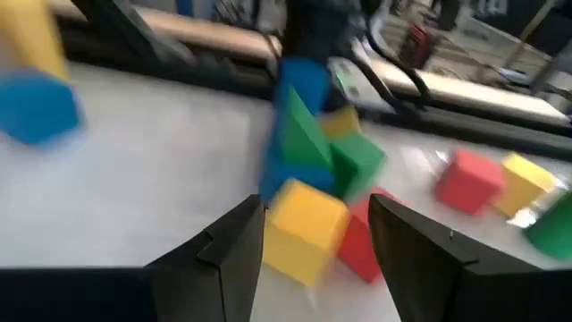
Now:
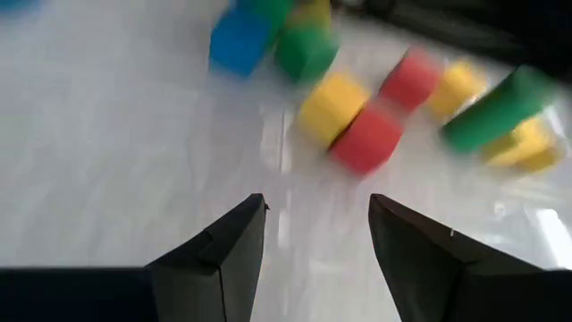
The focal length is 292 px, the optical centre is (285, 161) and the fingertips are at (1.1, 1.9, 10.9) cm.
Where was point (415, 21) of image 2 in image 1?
[451, 123]
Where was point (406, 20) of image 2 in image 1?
[442, 123]
